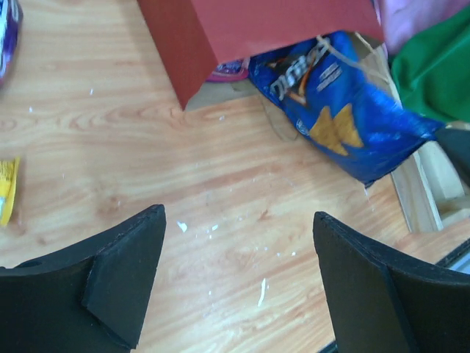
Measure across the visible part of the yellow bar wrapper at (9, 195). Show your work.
Actual size ≈ 5.4 cm
Endpoints: (9, 160), (9, 218)
Apparent size = 218 - 160 = 58 px
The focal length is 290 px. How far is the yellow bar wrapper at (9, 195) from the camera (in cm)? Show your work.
Depth = focal length * actual size / apparent size = 290 * 5.4 / 58 = 27.0 cm
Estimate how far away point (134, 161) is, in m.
0.339
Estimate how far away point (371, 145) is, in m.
0.357
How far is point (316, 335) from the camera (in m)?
0.399
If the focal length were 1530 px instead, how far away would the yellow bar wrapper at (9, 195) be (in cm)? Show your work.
Depth = focal length * actual size / apparent size = 1530 * 5.4 / 58 = 142.4 cm
